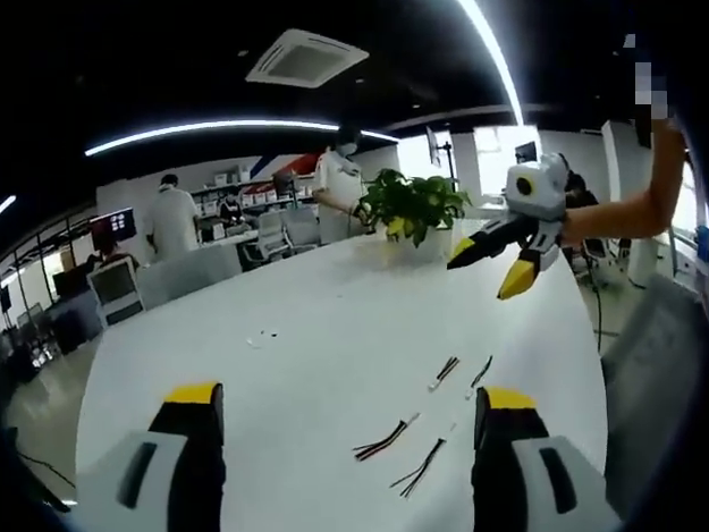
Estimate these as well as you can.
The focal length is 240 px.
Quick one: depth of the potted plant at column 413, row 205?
As far as I can tell, the potted plant at column 413, row 205 is 737 millimetres from the camera.
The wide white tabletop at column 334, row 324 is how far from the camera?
The wide white tabletop at column 334, row 324 lies at roughly 485 millimetres from the camera.
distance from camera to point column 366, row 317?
The camera is separated from point column 366, row 317 by 500 millimetres.
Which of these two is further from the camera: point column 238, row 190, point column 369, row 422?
Ranking point column 238, row 190 and point column 369, row 422 by depth, the farther comes out as point column 238, row 190.
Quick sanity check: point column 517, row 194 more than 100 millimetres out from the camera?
yes
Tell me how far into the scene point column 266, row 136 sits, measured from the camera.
The camera sees point column 266, row 136 at a depth of 4907 millimetres.
